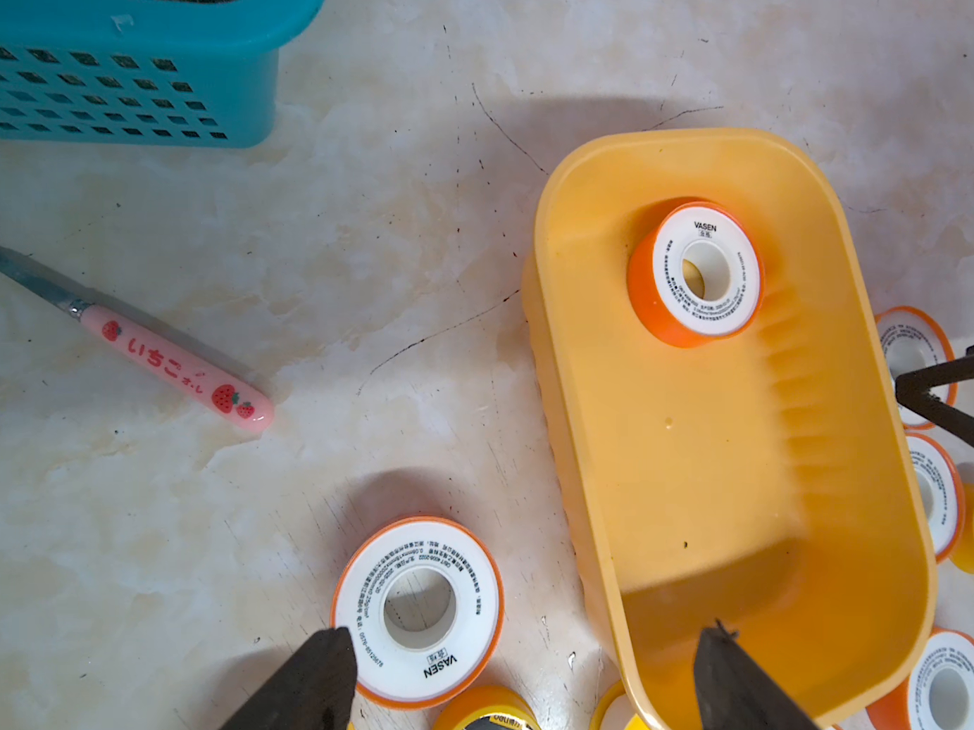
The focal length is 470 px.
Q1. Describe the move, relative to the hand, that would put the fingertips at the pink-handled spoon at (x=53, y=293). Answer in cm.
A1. The move is 18.3 cm to the left, 3.7 cm up and 12.3 cm forward.

